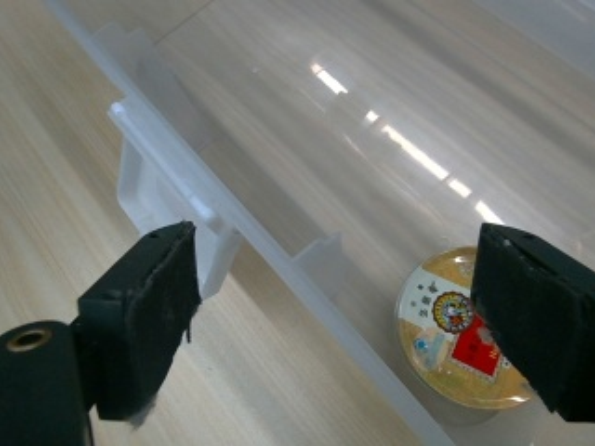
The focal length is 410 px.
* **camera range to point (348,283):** 21.5 cm.
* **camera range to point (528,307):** 7.7 cm.
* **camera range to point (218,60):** 27.2 cm.
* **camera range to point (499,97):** 23.7 cm.
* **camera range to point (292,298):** 21.6 cm.
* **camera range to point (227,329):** 21.5 cm.
